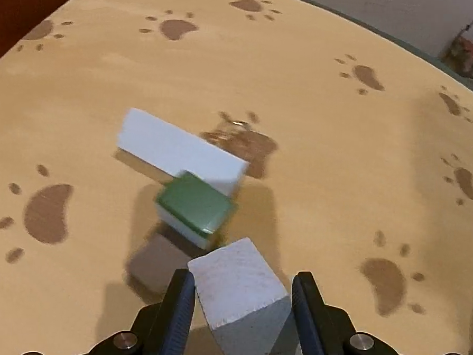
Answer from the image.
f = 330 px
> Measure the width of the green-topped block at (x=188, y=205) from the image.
About 3.9 cm.
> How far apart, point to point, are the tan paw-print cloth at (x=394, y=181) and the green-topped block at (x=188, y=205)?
About 18.8 cm.
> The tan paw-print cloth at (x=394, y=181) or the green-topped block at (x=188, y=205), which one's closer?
The green-topped block.
